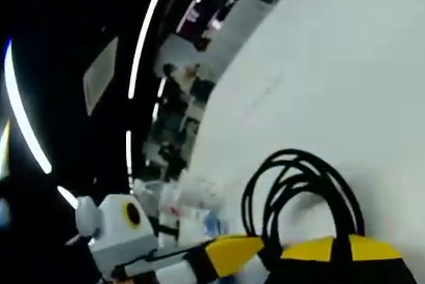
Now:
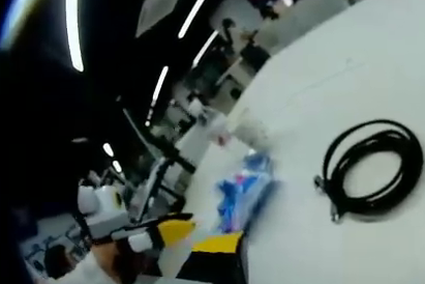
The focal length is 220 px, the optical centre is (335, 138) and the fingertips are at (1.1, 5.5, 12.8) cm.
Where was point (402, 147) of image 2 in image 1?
[319, 185]
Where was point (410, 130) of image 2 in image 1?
[319, 158]
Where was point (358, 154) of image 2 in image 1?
[279, 206]
